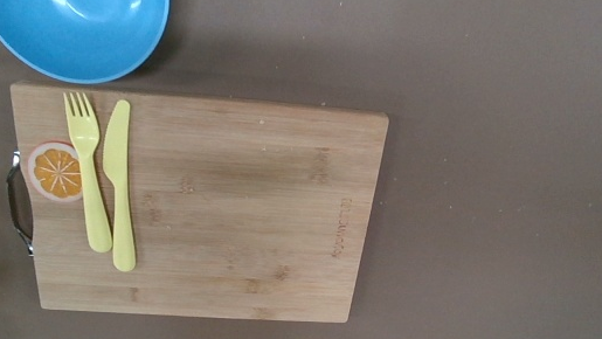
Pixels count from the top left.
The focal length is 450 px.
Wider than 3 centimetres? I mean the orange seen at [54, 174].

yep

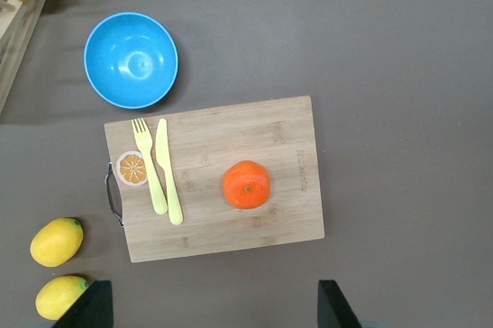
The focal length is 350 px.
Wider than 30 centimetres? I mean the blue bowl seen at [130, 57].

nope

